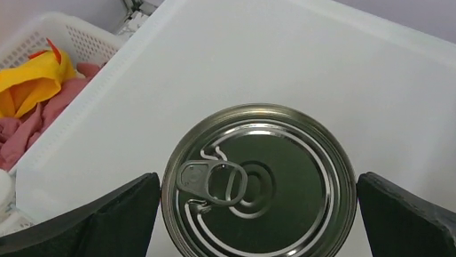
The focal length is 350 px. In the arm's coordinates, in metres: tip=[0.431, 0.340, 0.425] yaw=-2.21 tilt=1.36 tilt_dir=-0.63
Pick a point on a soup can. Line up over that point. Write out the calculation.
Soup can: at (258, 200)
Where the gripper would land: (258, 177)
Gap right in the image ≈ 0.000 m
Gap up in the image ≈ -0.010 m
Image right, in the arm's axes = (cos(yaw), sin(yaw)) = (cos(-2.21), sin(-2.21)) = (-0.597, -0.803)
Image up, in the arm's axes = (-sin(yaw), cos(yaw)) = (0.803, -0.597)
Move = gap right × image right + gap up × image up = 0.000 × (-0.597, -0.803) + (-0.010) × (0.803, -0.597) = (-0.008, 0.006) m
New position = tip + move = (0.431, 0.340) + (-0.008, 0.006) = (0.423, 0.346) m
Distance to move = √((-0.008)² + 0.006²) = 0.010 m
Lined up already (within 0.02 m)? 0.010 < 0.02, so yes
